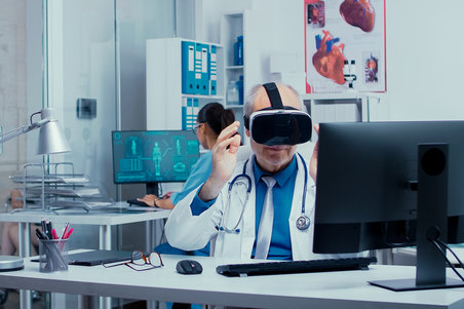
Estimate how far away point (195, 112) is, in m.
5.52
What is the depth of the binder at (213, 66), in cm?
572.3
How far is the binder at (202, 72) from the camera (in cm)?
556.6
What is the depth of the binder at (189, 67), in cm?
537.5
